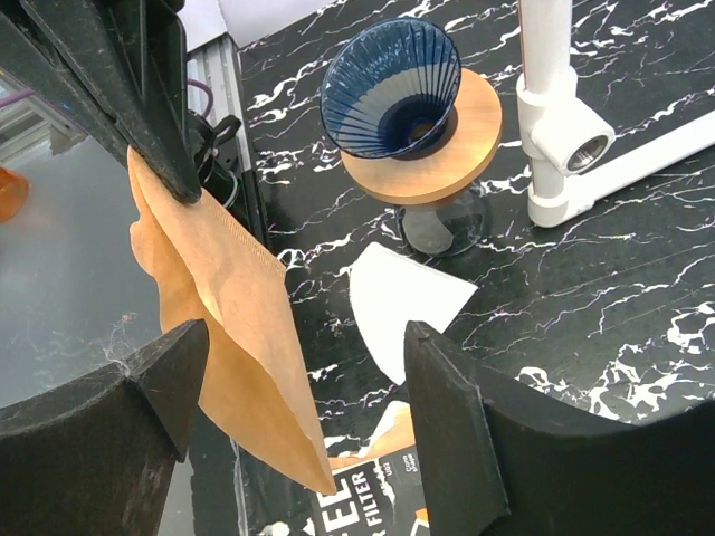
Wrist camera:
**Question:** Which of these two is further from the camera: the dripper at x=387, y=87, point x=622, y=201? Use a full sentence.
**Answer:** Out of the dripper at x=387, y=87 and point x=622, y=201, the one further from the camera is point x=622, y=201.

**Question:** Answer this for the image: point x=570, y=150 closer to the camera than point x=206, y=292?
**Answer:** no

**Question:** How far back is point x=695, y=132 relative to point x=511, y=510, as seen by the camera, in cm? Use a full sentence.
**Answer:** From the camera, point x=695, y=132 is more distant than point x=511, y=510 by 34.9 centimeters.

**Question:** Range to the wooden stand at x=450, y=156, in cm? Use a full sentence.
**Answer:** From the lens, the wooden stand at x=450, y=156 is about 34.0 centimeters away.

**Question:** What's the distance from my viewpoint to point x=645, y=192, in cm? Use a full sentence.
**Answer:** The distance between the lens and point x=645, y=192 is 43.4 centimeters.

